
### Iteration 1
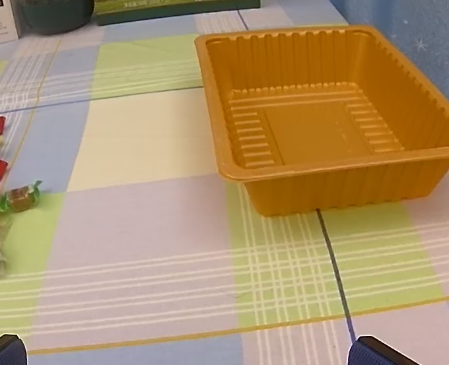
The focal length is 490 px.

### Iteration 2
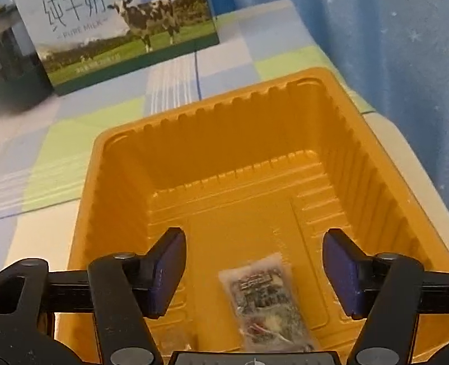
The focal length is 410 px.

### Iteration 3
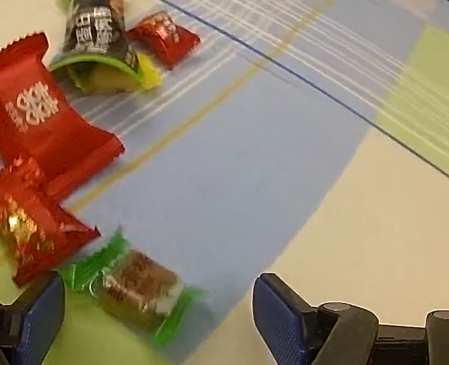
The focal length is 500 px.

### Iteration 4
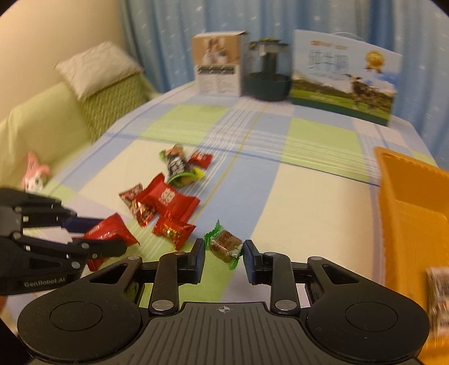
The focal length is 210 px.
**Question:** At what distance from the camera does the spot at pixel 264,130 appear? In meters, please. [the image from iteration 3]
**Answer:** The camera is 0.245 m from the spot at pixel 264,130.

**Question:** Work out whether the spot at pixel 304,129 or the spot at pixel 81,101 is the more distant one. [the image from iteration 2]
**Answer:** It would be the spot at pixel 81,101.

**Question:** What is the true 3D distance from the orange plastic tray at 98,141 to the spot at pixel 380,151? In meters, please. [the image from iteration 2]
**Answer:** That's roughly 0.236 m.

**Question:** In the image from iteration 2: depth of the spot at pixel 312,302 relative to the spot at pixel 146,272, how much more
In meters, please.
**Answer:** Something like 0.161 m.

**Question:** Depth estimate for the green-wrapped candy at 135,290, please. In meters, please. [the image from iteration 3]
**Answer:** 0.158 m.

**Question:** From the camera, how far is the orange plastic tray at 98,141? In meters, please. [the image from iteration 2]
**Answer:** About 0.362 m from the camera.

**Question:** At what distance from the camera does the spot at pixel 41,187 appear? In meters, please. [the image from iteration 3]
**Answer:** Close to 0.175 m.

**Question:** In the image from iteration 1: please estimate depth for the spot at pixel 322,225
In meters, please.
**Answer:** 0.394 m.

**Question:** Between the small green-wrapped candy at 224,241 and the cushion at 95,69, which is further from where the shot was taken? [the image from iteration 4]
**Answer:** The cushion is more distant.

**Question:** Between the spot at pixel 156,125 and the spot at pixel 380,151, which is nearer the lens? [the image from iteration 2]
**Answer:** the spot at pixel 380,151

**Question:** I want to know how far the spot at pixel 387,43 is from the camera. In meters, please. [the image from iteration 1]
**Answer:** Maybe 0.518 m.

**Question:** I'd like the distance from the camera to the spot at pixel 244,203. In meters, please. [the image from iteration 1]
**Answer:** That's 0.418 m.

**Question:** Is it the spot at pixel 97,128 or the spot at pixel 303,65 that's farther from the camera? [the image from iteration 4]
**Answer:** Probably the spot at pixel 97,128.

